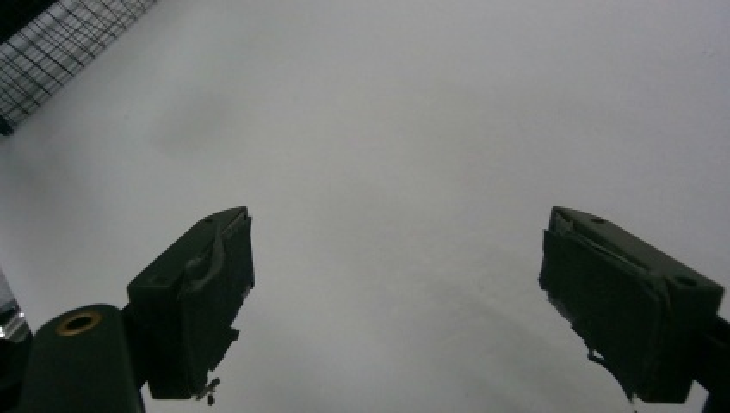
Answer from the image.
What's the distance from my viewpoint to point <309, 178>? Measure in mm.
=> 205 mm
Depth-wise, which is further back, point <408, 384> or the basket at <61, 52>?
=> The basket at <61, 52>
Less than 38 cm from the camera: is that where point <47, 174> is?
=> Yes
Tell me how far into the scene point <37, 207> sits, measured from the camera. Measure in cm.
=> 26.4 cm
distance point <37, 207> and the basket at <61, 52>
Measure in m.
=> 0.155 m
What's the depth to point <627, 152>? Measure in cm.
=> 16.0 cm
